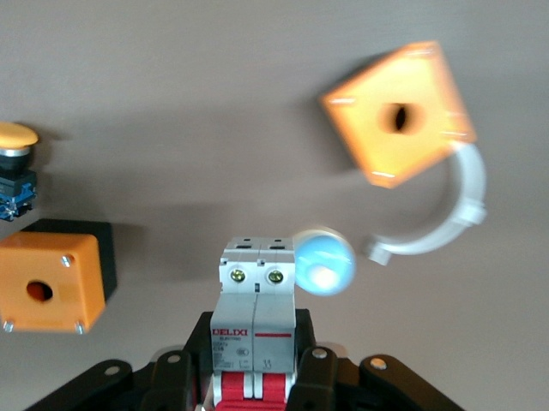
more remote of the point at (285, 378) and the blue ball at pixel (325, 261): blue ball at pixel (325, 261)
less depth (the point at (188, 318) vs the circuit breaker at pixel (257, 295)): circuit breaker at pixel (257, 295)
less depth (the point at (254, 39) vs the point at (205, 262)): point at (254, 39)
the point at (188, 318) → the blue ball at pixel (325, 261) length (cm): 16.8
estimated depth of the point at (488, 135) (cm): 30.0
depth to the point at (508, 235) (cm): 33.4
